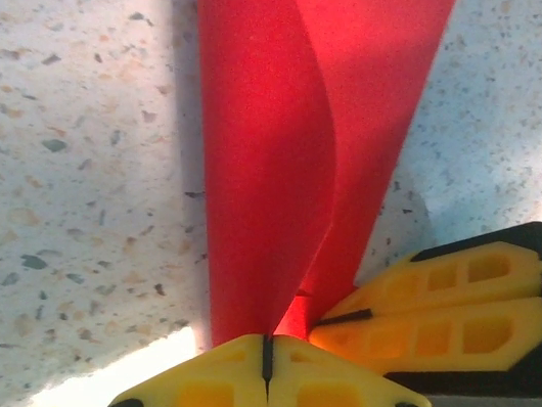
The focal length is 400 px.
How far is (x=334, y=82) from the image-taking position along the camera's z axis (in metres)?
0.109

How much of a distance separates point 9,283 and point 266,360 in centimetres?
5.9

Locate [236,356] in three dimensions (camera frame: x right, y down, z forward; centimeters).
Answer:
(-0.7, 3.0, 7.8)

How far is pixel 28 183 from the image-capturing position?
84 mm

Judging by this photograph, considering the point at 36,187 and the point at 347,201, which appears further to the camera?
the point at 347,201

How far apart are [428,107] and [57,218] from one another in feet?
0.372

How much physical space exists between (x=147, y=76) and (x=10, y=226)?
4.5cm

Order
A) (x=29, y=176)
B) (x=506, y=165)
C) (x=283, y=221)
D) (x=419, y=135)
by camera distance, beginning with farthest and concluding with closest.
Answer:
1. (x=506, y=165)
2. (x=419, y=135)
3. (x=283, y=221)
4. (x=29, y=176)

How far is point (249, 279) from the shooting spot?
0.106m

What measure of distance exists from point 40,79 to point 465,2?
0.127 metres

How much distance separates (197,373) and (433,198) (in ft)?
0.335

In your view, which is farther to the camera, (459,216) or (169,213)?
(459,216)

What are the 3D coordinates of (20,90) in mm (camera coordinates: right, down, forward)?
(-52, -23, 81)

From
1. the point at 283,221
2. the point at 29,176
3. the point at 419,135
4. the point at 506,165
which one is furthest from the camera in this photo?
the point at 506,165

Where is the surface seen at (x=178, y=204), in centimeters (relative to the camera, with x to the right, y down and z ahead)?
(-2.3, 0.0, 9.9)

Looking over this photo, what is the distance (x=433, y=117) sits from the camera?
132mm

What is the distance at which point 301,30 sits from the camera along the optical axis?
101 mm

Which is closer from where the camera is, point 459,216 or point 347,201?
point 347,201

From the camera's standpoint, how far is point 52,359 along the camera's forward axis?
0.302 ft

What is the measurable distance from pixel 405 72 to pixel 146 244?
0.293 ft

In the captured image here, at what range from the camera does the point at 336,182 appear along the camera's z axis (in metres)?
0.116

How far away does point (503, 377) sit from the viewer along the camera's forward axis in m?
0.075

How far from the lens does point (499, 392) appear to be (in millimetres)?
73
